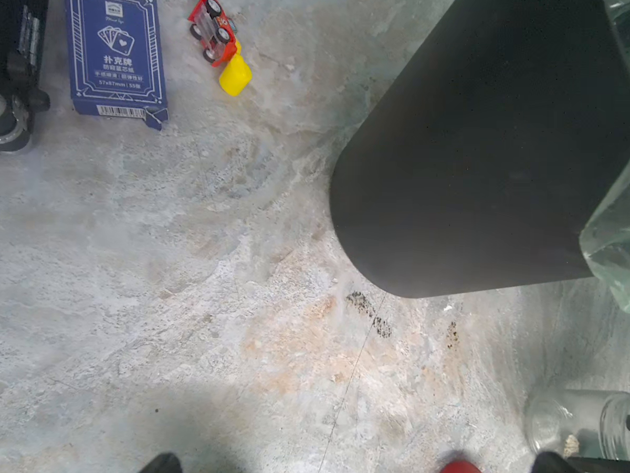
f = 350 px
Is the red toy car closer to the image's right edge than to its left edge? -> No
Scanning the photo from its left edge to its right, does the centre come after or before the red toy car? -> After
